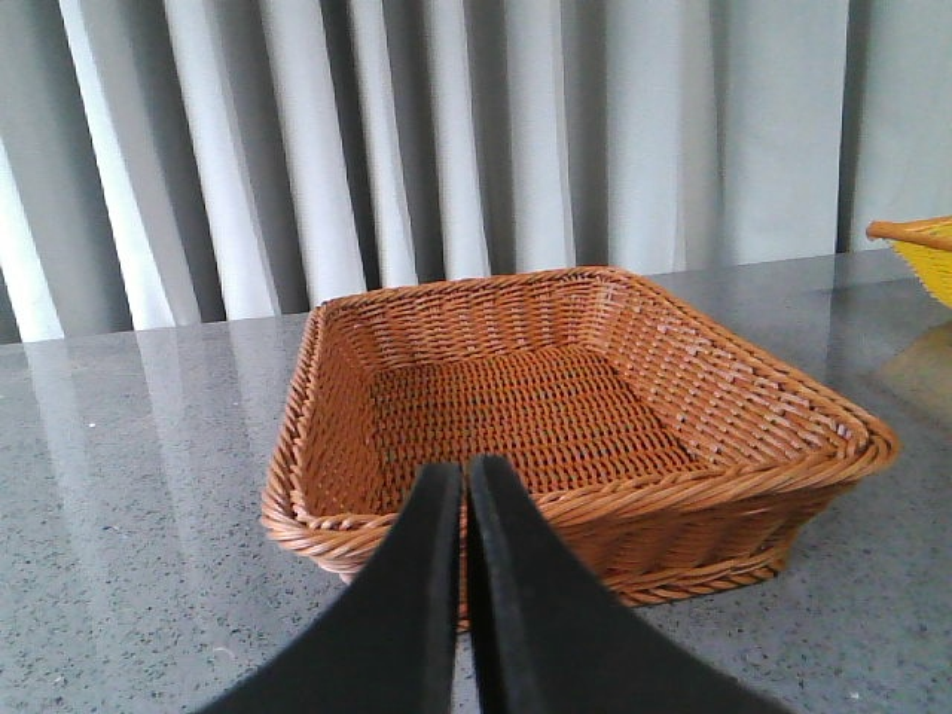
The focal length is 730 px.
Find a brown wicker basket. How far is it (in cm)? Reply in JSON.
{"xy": [743, 484], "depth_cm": 25.2}
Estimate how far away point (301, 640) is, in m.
0.068
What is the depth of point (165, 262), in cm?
74.5
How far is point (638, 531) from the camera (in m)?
0.265
